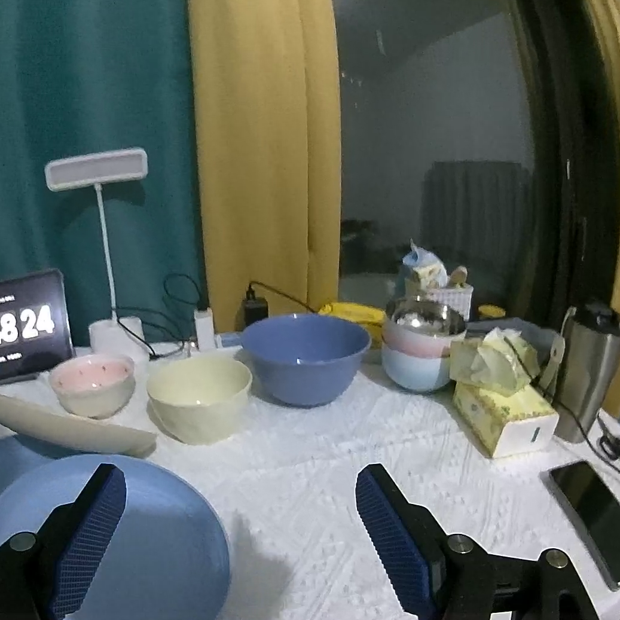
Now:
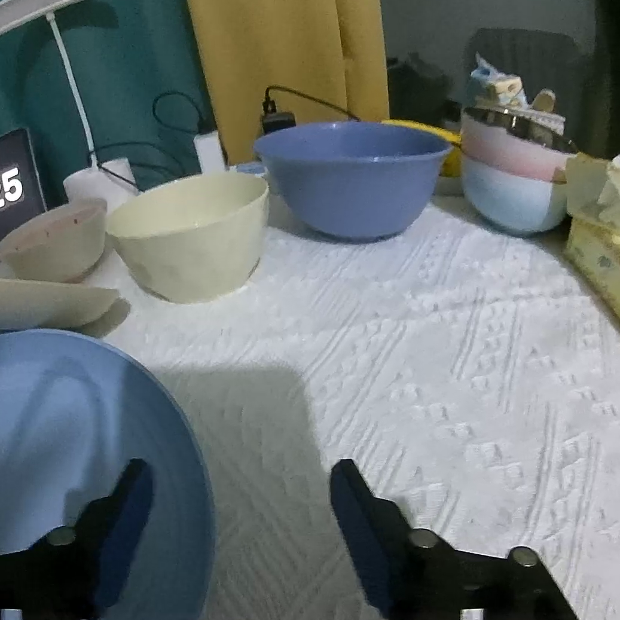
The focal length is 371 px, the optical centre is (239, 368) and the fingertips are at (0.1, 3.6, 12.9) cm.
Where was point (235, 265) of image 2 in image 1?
[229, 423]
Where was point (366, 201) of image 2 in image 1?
[313, 386]
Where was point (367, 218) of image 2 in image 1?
[312, 395]
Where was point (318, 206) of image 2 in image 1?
[282, 387]
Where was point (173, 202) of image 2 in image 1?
[192, 378]
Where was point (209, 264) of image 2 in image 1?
[216, 424]
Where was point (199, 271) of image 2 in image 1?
[209, 428]
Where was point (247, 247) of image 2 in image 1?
[237, 413]
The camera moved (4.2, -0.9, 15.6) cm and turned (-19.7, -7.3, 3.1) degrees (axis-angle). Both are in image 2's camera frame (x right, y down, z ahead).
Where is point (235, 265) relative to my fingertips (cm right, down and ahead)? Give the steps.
Match in image 1: (229, 423)
Lens distortion: small
Without the rotation = (229, 423) rotated by (19.7, 7.3, -3.1) degrees = (276, 293)
Parallax in x = 276 − 235 = 41 px
Pixels from centre = 276 − 239 = 37 px
Depth = (focal length × move right − pixels from centre × move ahead) ÷ parallax = (371 × 4.2 − 37 × 15.6) ÷ 41 = (1558.2 − 577.2) ÷ 41 = 981 ÷ 41 = 23.9 cm
Right of the camera = (x − centre x) × depth ÷ focal length = (235 − 239) × 23.9 ÷ 371 = -0.3 cm
Down from the camera = (y − centre y) × depth ÷ focal length = (265 − 368) × 23.9 ÷ 371 = -6.6 cm
Offset = (right, down, depth) − fingertips = (-0.3, -6.6, 23.9) − (0.1, 3.6, 12.9) = (-0.4, -10.2, 11.0) cm
Between the fingers? no
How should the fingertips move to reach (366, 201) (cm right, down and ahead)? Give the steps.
Match in image 1: (313, 386)
Lens distortion: too large to triangulate
Estimated depth ≈ 22.9 cm
Right of the camera ≈ 8.8 cm
Down from the camera ≈ -11.6 cm
Offset = (right, down, depth) − fingertips = (8.8, -11.6, 22.9) − (0.1, 3.6, 12.9) = (8.7, -15.2, 10.0) cm
Between the fingers? no
